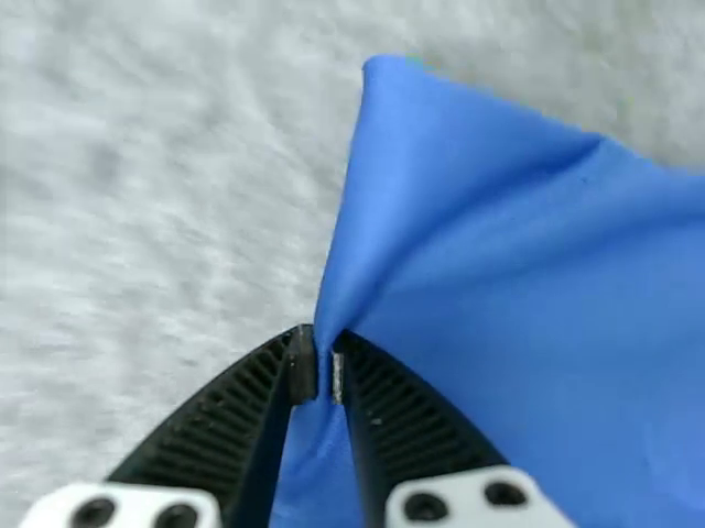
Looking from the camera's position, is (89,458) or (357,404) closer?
(357,404)

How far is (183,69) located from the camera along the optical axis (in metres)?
0.137

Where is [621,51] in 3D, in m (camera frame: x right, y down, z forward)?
(0.086, -0.063, 0.154)

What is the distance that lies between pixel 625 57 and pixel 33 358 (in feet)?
0.665

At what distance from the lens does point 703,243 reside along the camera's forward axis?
5.69 inches

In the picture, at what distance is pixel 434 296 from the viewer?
0.486 ft

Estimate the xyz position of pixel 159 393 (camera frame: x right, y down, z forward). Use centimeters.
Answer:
(-5.8, 4.3, 16.1)

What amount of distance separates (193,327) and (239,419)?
6.8 cm

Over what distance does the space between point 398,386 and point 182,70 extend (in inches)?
3.97

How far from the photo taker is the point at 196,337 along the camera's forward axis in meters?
0.157

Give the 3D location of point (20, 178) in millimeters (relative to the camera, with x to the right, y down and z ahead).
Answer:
(-87, -22, 137)

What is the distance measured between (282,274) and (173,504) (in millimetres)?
89

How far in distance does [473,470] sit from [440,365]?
7.2 centimetres

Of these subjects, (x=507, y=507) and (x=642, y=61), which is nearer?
(x=507, y=507)

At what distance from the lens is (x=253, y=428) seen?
0.092 metres

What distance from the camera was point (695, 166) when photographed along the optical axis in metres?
0.168

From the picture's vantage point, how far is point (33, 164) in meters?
0.137

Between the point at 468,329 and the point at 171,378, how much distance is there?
0.094 m

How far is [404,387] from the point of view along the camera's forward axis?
0.337 feet

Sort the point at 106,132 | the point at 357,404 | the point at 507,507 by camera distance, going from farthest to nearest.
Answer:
the point at 106,132, the point at 357,404, the point at 507,507

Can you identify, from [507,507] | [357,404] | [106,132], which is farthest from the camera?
[106,132]

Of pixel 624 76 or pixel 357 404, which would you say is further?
pixel 624 76

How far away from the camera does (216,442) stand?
8.9cm
